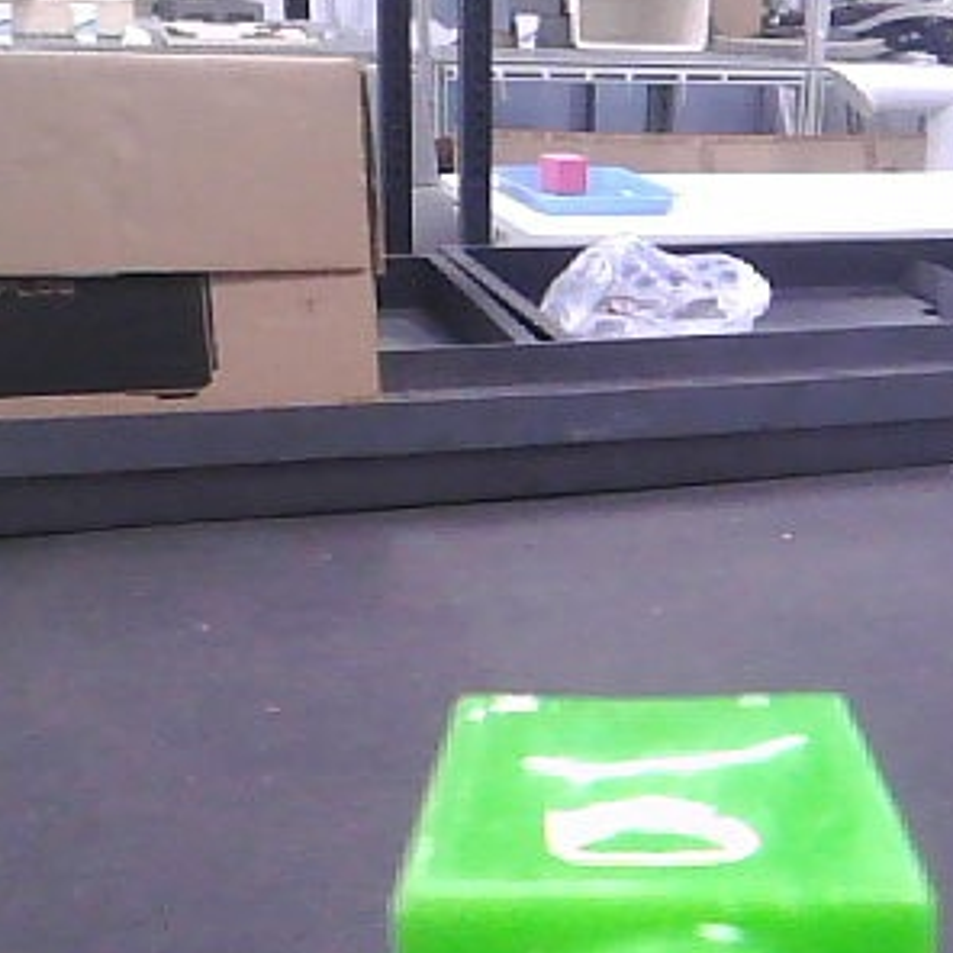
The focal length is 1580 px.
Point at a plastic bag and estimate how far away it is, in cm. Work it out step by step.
Pixel: (626, 284)
Endpoints: (548, 290), (763, 280)
Span in the image = √((763 - 548)² + (290 - 280)²) = 215 px
True span ≈ 25.3 cm
Distance from the camera = focal length × true span / span in the image = 1580 × 25.3 / 215 = 185.9 cm
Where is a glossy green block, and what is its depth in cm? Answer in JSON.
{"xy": [671, 919], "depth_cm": 9.6}
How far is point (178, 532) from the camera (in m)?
1.015
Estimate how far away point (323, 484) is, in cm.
104.9
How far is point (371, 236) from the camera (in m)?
1.025
